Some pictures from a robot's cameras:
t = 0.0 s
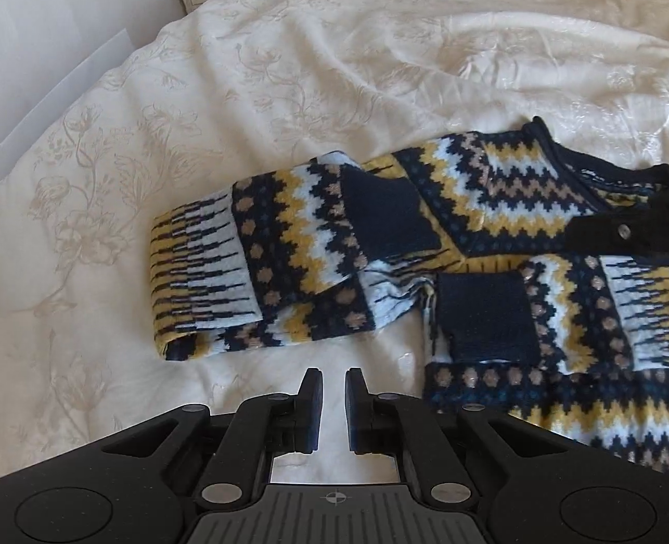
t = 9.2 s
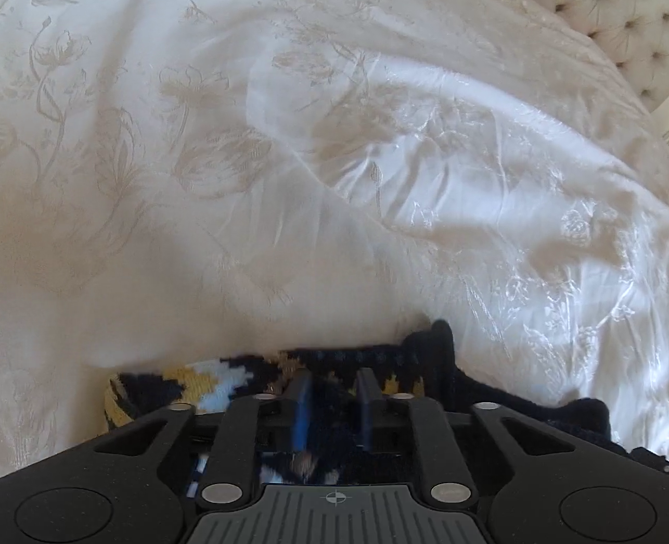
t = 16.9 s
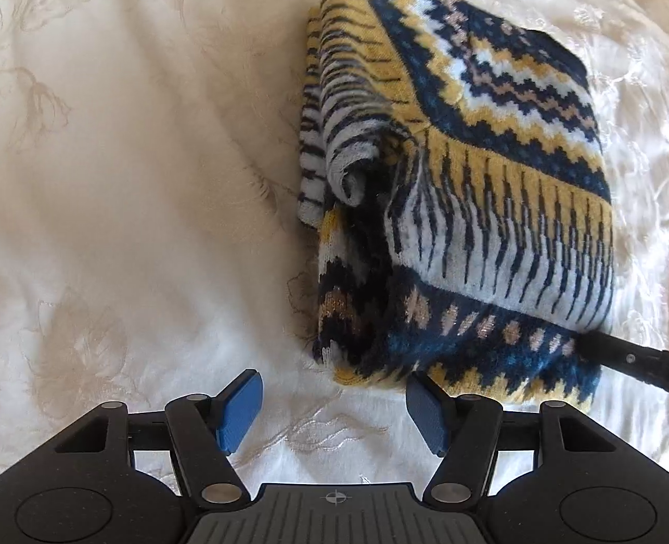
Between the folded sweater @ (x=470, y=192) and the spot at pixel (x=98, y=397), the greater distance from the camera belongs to the folded sweater @ (x=470, y=192).
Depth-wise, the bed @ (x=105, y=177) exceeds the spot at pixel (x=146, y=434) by 7 cm.
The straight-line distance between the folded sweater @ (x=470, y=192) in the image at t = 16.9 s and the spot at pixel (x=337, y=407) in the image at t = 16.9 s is 11 cm.
